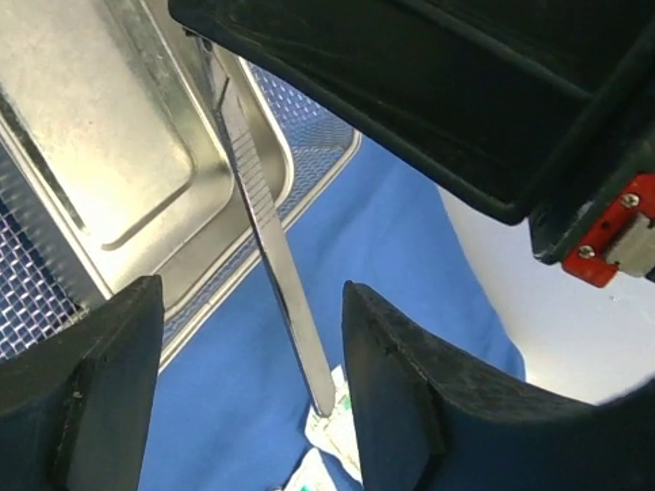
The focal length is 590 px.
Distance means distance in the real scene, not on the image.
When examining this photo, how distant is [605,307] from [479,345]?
13.8 centimetres

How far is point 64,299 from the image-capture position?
279 mm

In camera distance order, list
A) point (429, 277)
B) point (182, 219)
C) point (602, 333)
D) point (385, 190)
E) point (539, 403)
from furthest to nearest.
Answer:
point (602, 333) → point (429, 277) → point (385, 190) → point (182, 219) → point (539, 403)

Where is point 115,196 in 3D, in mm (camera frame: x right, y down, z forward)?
(-115, -26, 305)

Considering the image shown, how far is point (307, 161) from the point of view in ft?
1.28

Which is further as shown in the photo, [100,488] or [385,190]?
[385,190]

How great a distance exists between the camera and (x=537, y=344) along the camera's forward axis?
2.421 feet

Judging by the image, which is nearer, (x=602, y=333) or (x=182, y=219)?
(x=182, y=219)

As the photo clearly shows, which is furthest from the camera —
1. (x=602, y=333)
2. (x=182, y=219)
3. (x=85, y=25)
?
(x=602, y=333)

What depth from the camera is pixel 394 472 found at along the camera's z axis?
0.310 feet

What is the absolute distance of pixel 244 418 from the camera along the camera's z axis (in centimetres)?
37.3

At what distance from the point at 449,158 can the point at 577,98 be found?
0.074 feet

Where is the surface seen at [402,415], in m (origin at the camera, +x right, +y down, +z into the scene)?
(0.011, 0.025, 0.089)

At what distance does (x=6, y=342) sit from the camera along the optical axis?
25.4 cm

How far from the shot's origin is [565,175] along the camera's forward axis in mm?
99

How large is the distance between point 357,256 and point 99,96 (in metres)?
0.26

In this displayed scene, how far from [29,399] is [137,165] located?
0.882 ft

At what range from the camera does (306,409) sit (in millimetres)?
424

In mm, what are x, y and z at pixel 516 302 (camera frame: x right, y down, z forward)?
(215, 65, 710)

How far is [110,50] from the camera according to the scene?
1.014ft

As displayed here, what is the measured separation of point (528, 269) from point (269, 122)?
1.397 feet

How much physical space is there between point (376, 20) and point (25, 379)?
82mm

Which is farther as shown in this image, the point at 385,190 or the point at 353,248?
the point at 385,190
